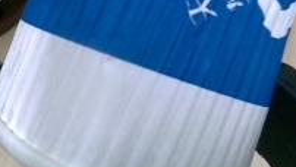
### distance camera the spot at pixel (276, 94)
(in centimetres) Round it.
8 cm

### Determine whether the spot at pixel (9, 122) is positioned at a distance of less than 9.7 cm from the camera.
Yes

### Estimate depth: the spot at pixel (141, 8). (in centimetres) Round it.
5 cm

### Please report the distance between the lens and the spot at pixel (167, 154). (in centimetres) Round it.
5 cm

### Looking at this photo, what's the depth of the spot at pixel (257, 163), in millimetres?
198 mm

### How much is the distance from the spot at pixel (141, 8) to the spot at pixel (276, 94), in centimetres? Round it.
4 cm

